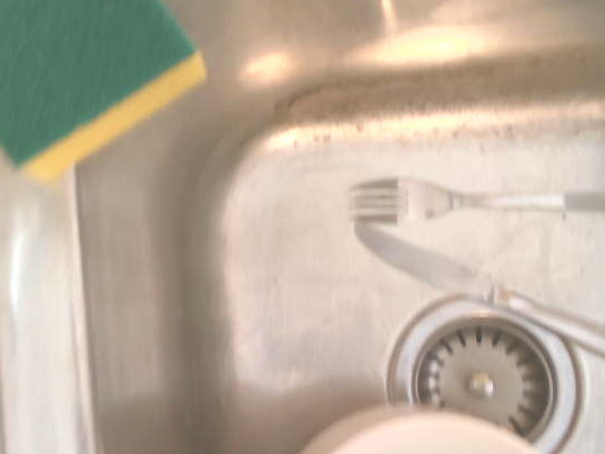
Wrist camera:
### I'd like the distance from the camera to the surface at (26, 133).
7.3 in.

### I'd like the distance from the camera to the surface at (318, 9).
16.2 in.

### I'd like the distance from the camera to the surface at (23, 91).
7.4 in.

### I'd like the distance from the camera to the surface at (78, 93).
7.4 in.

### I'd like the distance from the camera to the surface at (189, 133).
15.9 in.

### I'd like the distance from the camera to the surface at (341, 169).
16.1 in.

